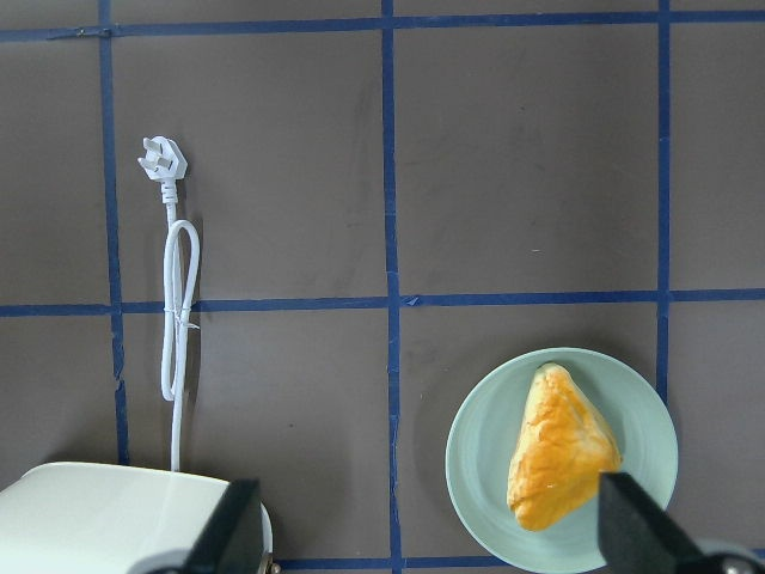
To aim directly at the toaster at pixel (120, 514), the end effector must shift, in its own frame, down.
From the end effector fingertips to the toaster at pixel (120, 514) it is 35.1 centimeters.
